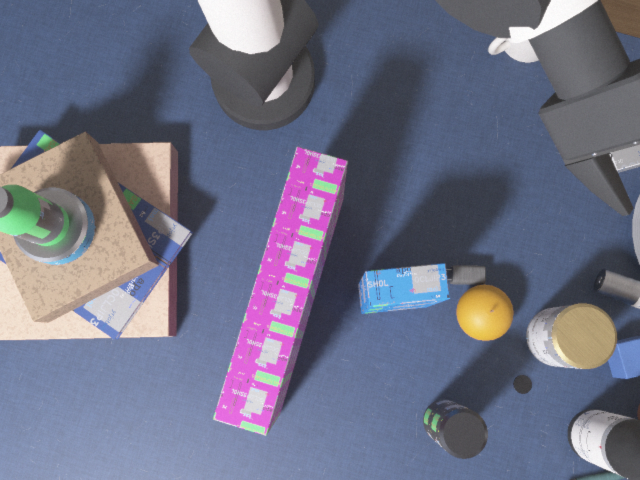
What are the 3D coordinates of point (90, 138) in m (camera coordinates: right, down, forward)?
(-0.276, -0.122, 0.835)

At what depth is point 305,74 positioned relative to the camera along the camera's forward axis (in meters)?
0.912

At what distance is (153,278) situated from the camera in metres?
0.846

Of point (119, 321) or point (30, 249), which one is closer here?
point (30, 249)

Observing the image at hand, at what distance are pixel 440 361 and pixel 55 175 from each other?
52.6cm

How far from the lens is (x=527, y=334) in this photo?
0.884 m

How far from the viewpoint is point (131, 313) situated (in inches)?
33.05

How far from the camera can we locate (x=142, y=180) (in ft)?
2.887

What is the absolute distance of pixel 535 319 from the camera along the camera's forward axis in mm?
873

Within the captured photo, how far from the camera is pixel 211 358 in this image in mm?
893

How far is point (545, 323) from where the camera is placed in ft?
2.695

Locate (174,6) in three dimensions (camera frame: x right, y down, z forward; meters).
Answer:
(-0.202, -0.325, 0.965)

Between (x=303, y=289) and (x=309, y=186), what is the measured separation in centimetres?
10.7

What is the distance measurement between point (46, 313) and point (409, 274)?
41.5 cm

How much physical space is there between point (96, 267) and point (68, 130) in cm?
24.2

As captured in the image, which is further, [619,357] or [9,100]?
[9,100]

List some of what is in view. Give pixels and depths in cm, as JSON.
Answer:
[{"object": "coin", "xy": [522, 384], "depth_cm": 88.2}, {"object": "charger", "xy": [467, 275], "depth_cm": 87.9}]

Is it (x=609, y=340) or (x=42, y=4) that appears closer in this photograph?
(x=609, y=340)
